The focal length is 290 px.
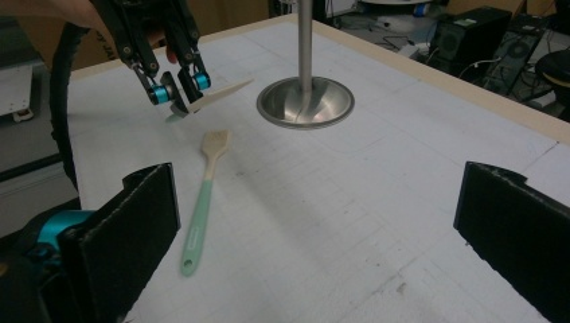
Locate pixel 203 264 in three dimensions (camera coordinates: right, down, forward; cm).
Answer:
(-7.2, 9.1, 25.7)

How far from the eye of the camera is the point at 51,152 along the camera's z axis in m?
1.384

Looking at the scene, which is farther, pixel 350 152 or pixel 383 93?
pixel 383 93

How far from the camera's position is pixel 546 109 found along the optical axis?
1.391 metres

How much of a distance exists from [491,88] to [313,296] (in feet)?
5.826

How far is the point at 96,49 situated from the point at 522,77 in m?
2.357

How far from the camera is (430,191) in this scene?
304 millimetres

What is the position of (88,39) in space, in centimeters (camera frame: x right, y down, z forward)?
(-111.7, -68.6, 164.2)

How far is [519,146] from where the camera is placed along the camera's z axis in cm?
34.8

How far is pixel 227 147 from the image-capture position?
14.51 inches

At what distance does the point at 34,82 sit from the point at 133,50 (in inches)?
92.57

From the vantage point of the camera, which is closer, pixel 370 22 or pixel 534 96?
pixel 534 96

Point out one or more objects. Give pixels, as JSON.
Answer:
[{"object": "spatula", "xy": [221, 92]}]

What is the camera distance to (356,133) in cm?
38.2

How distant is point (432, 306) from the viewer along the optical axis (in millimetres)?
222

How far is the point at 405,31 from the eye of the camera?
2.290 meters

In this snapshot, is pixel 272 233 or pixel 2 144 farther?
pixel 2 144

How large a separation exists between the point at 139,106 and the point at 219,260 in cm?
31.4
